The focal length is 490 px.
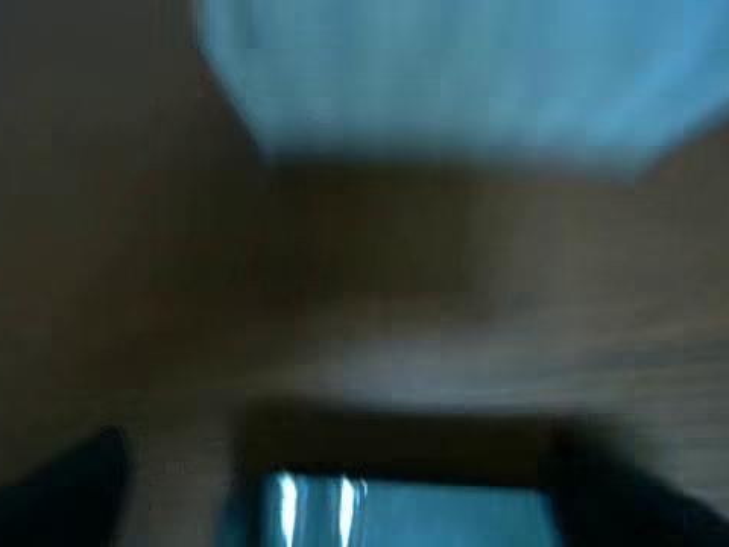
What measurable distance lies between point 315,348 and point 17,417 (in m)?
0.16

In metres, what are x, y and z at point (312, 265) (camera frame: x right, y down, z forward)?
(-0.027, -0.004, 0.247)

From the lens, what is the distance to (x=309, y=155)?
25.2cm

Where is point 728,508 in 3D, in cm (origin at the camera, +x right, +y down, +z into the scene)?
(16.5, 10.7, 23.2)

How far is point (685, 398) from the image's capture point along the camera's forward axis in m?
0.24

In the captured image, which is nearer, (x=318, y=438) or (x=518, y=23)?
(x=518, y=23)

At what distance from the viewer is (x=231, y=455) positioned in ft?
0.78

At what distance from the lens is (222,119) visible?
254mm

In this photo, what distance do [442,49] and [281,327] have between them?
144mm

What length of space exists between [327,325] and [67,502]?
0.16 meters

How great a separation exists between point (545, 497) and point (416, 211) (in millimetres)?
148

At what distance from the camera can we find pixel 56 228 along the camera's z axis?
0.823 ft

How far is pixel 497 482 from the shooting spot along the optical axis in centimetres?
23.3

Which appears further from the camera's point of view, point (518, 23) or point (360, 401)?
point (360, 401)

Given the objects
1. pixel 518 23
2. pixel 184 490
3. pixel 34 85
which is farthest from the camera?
pixel 34 85

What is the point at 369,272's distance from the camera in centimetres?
24.6

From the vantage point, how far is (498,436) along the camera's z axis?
0.23m

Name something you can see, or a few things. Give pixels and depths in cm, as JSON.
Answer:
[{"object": "pale block", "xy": [495, 69], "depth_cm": 18.7}]
